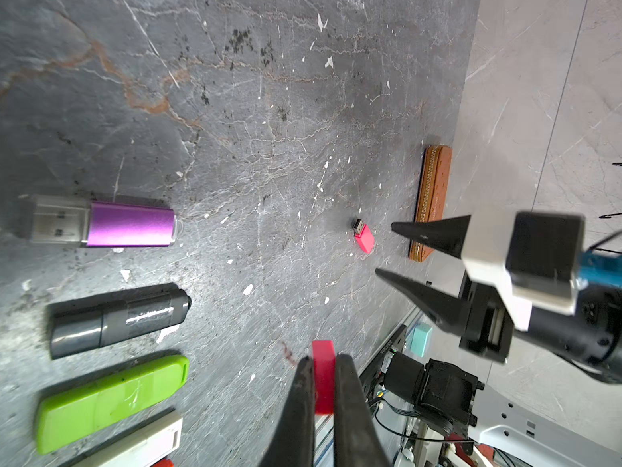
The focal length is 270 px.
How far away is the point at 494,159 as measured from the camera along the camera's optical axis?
601 millimetres

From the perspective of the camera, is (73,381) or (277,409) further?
(277,409)

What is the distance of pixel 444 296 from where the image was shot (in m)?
0.20

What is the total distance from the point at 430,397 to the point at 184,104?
46.0cm

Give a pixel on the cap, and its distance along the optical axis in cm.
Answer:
(323, 383), 8.7 cm

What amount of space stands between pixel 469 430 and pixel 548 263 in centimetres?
37.7

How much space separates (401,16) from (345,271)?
0.26 m

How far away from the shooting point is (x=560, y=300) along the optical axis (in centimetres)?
11.8

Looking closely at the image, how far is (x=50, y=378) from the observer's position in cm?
11.5

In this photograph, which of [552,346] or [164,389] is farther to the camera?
[552,346]

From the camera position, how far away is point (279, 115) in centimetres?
17.5

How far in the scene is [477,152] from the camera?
621mm

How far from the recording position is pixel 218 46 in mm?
134

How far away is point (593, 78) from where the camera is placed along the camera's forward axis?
47.9 centimetres

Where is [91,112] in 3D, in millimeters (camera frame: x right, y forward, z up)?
(-82, 104, 43)

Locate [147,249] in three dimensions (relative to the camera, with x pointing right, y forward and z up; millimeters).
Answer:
(-77, 132, -7)

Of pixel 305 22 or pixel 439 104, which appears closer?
pixel 305 22

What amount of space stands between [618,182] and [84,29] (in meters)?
0.77
